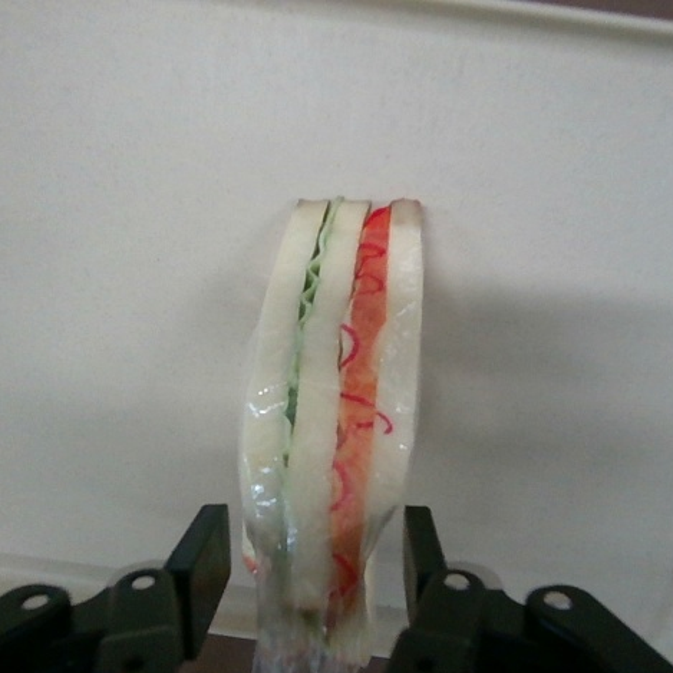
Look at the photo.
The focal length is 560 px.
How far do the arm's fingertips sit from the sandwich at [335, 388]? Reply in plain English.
The sandwich at [335, 388] sits 43 mm from the gripper's fingertips.
